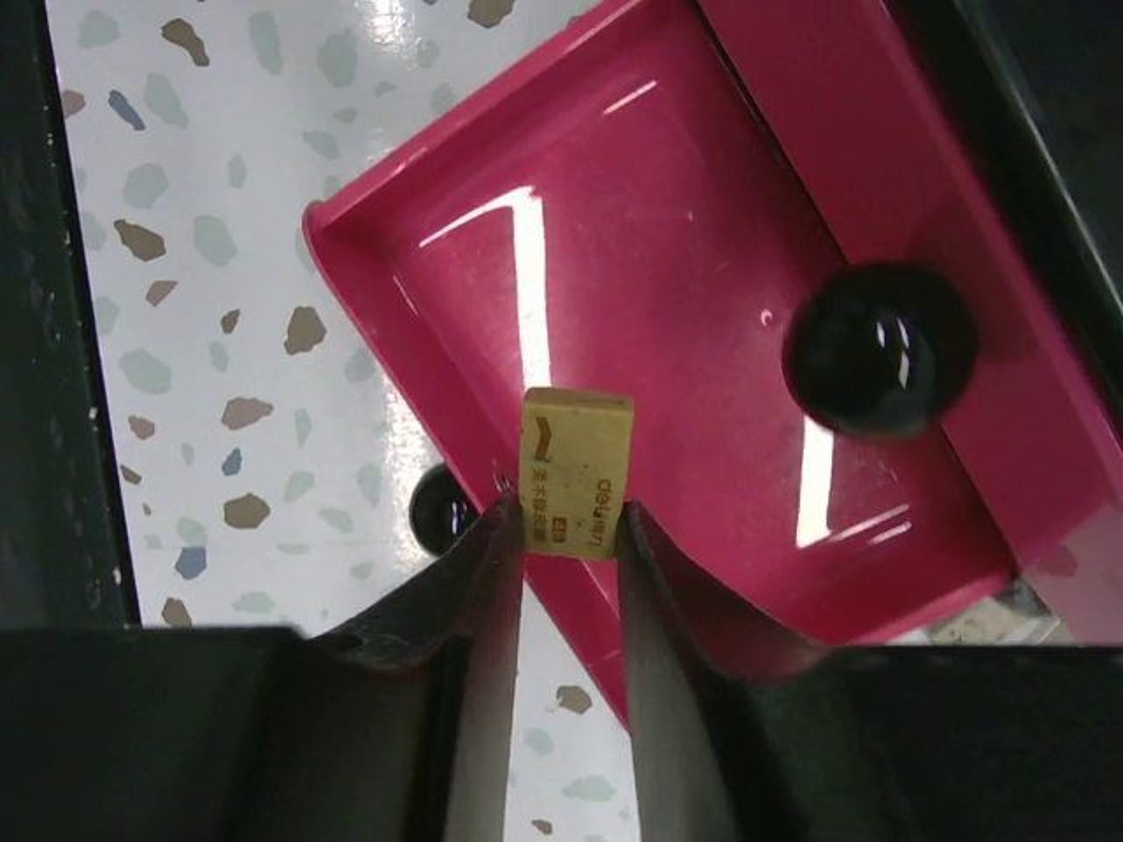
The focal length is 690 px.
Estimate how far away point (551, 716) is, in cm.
29.4
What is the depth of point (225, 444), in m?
0.272
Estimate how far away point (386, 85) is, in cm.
24.9
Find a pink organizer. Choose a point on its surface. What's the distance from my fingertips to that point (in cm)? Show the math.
Where the fingertips would meet: at (568, 514), depth ~ 14.9 cm
Pink organizer: at (602, 227), depth ~ 19.2 cm
Forward = object depth - fingertip depth = 19.2 - 14.9 = 4.3 cm
Right of the fingertips ~ 0.9 cm
Down from the fingertips ~ -7.5 cm
Straight-line distance = sqrt(forward**2 + right**2 + down**2) = sqrt(4.3**2 + 0.9**2 + (-7.5)**2) = 8.7 cm
